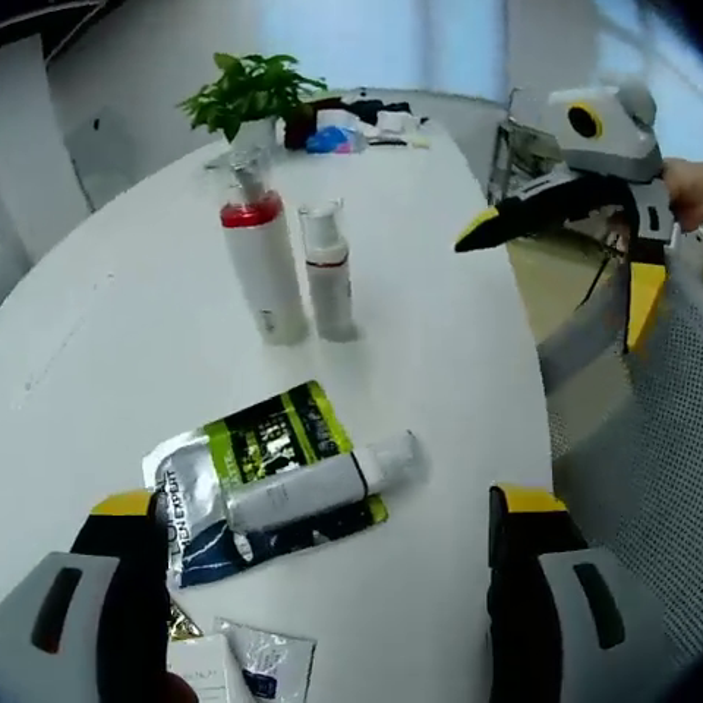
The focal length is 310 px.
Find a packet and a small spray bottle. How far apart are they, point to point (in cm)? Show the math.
Packet: at (290, 431), depth ≈ 21.7 cm
Small spray bottle: at (325, 248), depth ≈ 19.9 cm
Offset across the image ≈ 12.8 cm
Depth offset = 21.7 - 19.9 = 1.8 cm
Distance = √(offset across the image² + depth offset²) = √(12.8² + 1.8²) = 12.9 cm
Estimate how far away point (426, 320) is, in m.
0.277
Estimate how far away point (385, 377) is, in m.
0.243
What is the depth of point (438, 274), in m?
0.318
